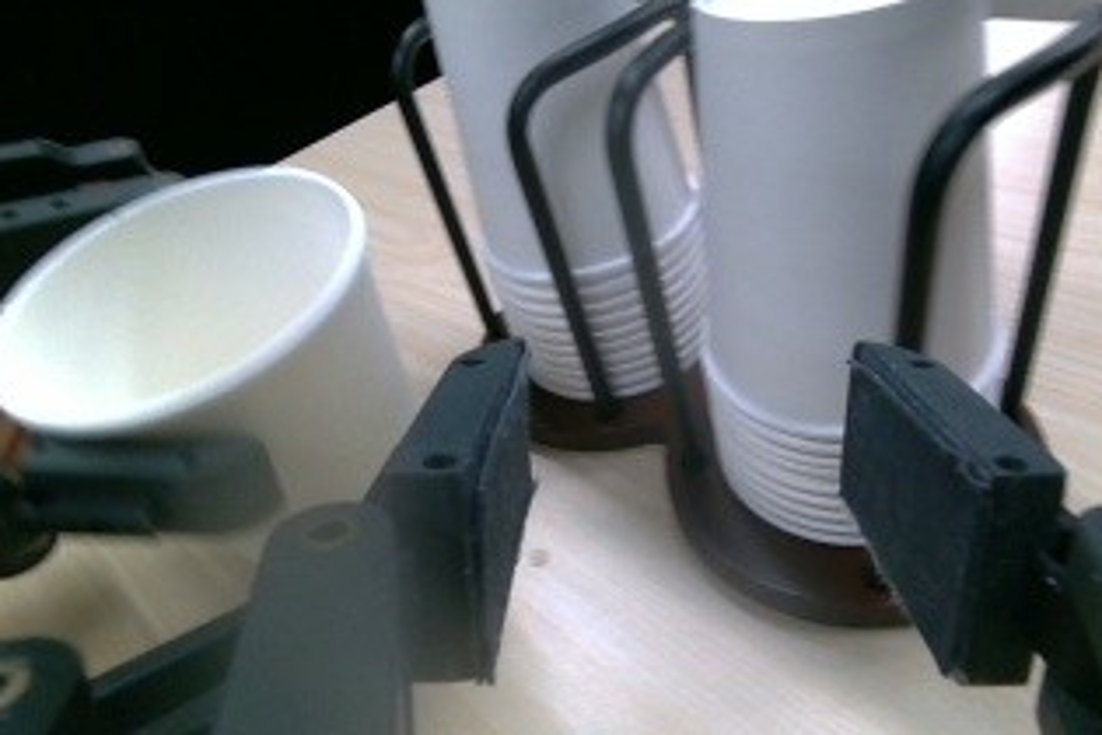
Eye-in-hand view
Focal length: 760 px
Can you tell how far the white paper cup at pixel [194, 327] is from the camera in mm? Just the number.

191

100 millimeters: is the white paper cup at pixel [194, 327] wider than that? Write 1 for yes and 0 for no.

0

